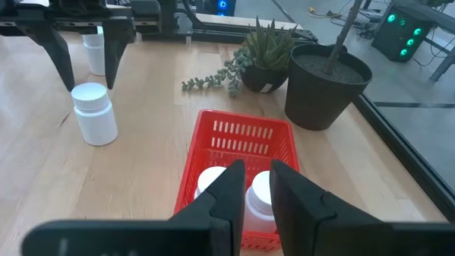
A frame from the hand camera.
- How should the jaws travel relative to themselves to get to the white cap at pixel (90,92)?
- Left: 6.9 inches, then up: 0.2 inches, then forward: 7.2 inches
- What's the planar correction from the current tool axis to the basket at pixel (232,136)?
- Left: 0.5 inches, then down: 2.2 inches
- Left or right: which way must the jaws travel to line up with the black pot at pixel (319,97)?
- Right
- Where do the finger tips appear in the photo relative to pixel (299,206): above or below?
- Above
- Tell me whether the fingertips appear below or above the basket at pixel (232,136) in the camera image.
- Below
